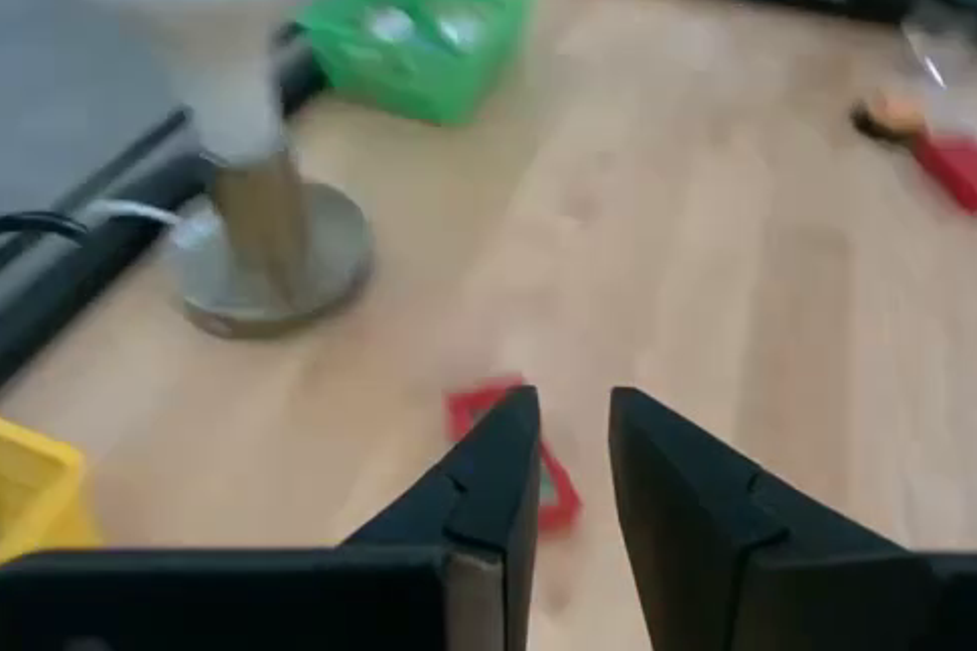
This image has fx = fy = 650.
Operator: I want to know the distance between the gripper fingertips and the red block at pixel (969, 170). Use cm. No need to be exact.
Robot: The red block at pixel (969, 170) is located 39 cm from the end effector's fingertips.
